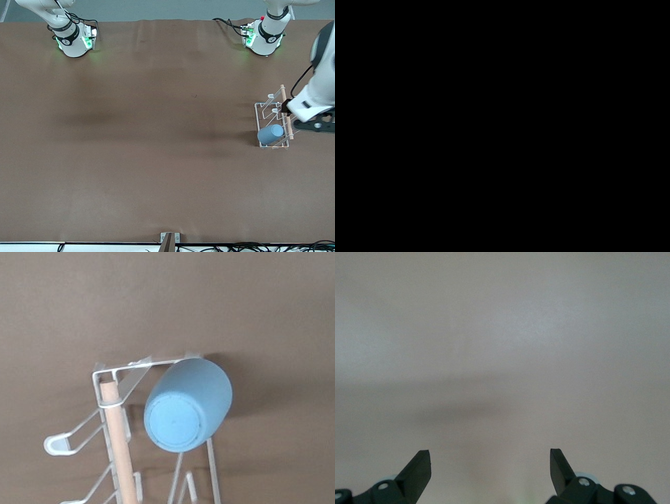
Find the distance between the surface at (65, 262) and the camera.
1: 11 inches
2: 18 inches
3: 7 inches
2
Are the camera and the cup holder seen at (128, 492) separated by more than 20 inches?
1: Yes
2: No
2
the camera and the surface at (12, 416) more than 38 inches apart?
1: Yes
2: No
2
I want to know how far the surface at (116, 264) is from the camera.
1: 18 inches
2: 29 inches
3: 48 inches
1
What's the distance to the surface at (112, 485) from the camera position?
1: 38 inches
2: 72 inches
3: 20 inches
3
In this picture, how far from the camera is the surface at (282, 368)?
1: 18 inches
2: 9 inches
1
So how far away from us is the surface at (91, 370) in this picture?
1: 29 inches
2: 12 inches
3: 19 inches
4: 8 inches
3
